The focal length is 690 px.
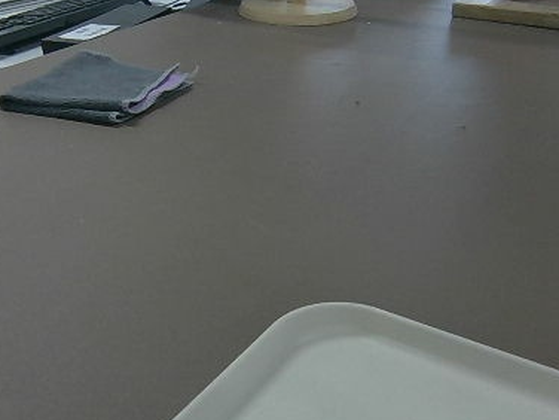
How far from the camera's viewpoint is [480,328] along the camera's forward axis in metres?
0.311

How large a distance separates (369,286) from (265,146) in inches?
7.34

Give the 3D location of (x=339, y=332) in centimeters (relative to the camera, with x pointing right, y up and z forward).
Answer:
(2.6, -5.3, 29.9)

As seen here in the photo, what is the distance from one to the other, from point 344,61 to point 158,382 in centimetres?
47.0

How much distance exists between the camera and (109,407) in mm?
269

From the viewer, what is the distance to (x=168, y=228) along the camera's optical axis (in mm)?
394

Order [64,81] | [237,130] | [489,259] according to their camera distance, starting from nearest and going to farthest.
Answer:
[489,259] < [237,130] < [64,81]

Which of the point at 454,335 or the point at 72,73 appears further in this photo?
the point at 72,73

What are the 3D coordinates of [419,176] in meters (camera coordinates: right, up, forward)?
(0.091, 0.022, 0.452)

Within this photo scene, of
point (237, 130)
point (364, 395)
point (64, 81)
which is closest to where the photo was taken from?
point (364, 395)

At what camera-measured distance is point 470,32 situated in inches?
30.94

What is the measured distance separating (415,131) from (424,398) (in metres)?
0.287

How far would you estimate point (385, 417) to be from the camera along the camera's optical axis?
260 millimetres

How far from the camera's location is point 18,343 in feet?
0.999

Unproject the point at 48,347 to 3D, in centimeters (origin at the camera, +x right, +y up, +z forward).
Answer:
(-10.1, -6.0, 30.1)

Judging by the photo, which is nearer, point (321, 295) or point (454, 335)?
point (454, 335)

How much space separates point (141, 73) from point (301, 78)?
144 mm

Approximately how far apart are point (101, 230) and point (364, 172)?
175 mm

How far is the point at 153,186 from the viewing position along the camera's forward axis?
1.449 feet

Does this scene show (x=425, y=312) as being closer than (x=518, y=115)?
Yes

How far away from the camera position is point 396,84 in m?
0.621

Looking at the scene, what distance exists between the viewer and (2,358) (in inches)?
11.63

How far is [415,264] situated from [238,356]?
0.114 meters
